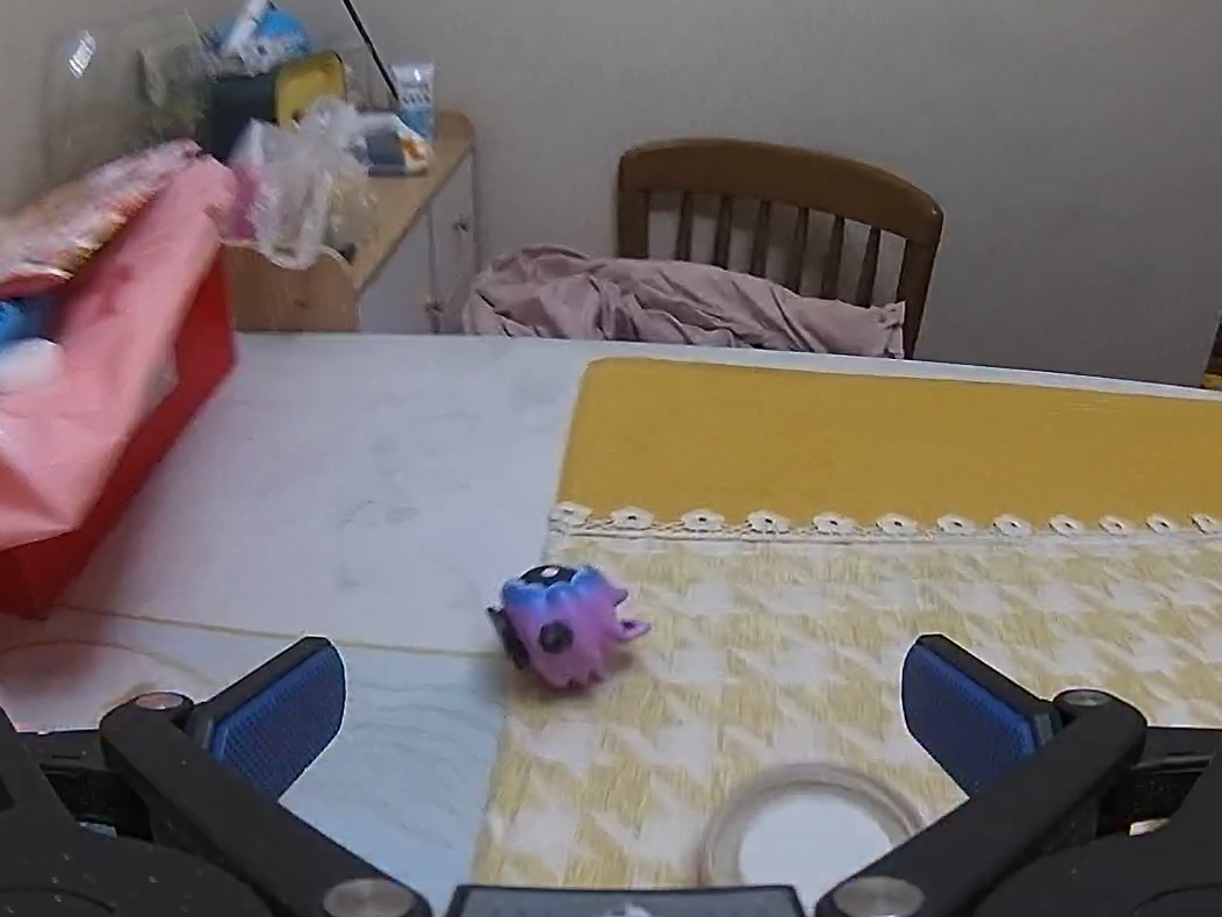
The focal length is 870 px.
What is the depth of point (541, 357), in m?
0.607
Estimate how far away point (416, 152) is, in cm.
95.2
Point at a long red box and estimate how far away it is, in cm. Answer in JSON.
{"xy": [23, 578], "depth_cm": 34.6}
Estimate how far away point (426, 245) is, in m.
0.899
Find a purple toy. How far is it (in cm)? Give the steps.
Pixel: (559, 620)
Endpoints: (519, 576), (610, 666)
Size in the image = √((610 - 519)² + (666 - 576)²) = 128 px
Actual size ≈ 5.0 cm
Depth = focal length · actual size / size in the image = 870 · 5.0 / 128 = 34.0 cm
